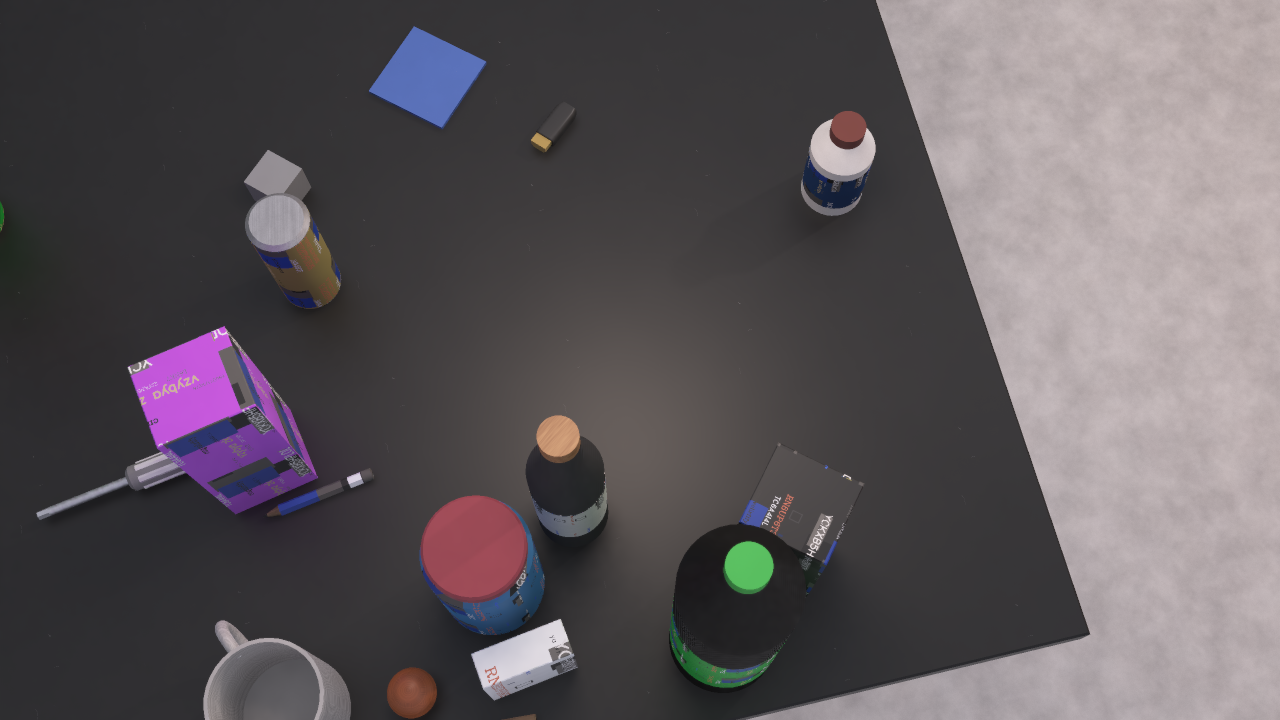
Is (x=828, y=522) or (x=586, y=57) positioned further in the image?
(x=586, y=57)

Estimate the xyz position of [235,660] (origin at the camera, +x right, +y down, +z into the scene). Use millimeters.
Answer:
(-309, 230, 1064)

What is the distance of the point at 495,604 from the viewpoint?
1029mm

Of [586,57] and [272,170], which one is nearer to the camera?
[272,170]

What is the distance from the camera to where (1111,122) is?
2.29 m

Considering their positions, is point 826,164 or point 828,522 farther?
point 826,164

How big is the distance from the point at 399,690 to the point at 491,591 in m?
0.15

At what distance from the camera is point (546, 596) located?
1.17m

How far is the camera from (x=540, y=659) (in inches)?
41.92

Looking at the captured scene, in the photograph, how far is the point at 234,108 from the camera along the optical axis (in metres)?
1.32

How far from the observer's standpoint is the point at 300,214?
3.727 feet

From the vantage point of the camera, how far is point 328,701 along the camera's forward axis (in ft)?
3.46

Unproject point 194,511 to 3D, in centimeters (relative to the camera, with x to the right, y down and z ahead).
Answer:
(-38.1, 13.0, 119.0)

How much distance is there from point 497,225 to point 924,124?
1.20 metres

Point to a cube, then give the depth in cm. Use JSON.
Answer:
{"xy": [276, 178], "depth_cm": 125.4}

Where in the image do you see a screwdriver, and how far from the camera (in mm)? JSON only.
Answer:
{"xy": [133, 477], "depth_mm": 1177}

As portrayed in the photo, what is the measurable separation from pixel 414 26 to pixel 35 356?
464 mm

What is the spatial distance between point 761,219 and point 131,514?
61.2cm

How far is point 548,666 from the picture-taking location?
1.08m
